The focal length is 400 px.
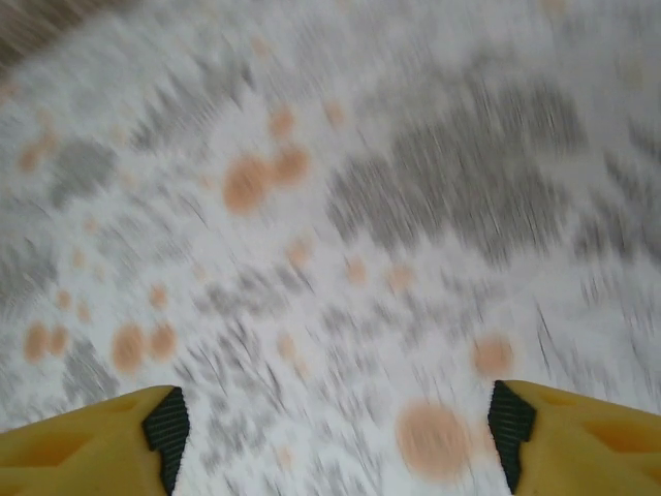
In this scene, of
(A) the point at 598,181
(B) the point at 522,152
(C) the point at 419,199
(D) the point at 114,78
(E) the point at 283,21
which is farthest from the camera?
(D) the point at 114,78

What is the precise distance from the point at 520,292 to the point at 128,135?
0.386 meters

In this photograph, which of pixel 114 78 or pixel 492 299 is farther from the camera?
pixel 114 78

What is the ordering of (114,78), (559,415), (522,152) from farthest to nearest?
(114,78), (522,152), (559,415)

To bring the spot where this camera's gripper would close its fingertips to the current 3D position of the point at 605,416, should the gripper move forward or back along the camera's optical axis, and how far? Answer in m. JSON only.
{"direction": "back", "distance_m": 0.023}

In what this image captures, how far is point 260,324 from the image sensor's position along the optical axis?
0.281 meters

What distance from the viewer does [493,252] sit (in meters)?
0.220

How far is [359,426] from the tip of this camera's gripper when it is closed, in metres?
0.156

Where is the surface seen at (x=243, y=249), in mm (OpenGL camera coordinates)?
(-68, -1, -302)

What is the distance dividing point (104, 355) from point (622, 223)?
39.1 centimetres

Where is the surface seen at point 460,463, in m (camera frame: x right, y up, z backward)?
(0.065, -0.111, -0.205)

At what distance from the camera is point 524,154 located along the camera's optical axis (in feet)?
0.730

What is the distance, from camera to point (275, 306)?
0.279 meters

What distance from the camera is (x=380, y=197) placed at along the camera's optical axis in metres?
0.259

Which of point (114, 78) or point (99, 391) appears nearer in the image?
point (99, 391)

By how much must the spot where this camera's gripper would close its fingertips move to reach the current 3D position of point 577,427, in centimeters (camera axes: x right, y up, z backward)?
(4.0, 0.5, 2.5)

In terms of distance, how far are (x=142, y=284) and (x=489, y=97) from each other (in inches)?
12.03

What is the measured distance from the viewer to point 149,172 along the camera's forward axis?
14.80 inches

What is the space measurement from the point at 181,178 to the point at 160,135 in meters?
0.061

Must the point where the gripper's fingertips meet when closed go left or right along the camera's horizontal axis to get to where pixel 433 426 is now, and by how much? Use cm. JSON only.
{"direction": "right", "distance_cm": 5.2}

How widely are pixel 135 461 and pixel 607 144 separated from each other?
0.783 ft

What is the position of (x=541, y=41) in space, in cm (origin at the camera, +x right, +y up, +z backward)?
(12.1, 11.9, -23.1)

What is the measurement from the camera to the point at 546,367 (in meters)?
0.196

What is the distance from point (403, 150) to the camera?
0.847 feet

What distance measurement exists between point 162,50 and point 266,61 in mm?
149

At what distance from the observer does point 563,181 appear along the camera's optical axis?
210 mm
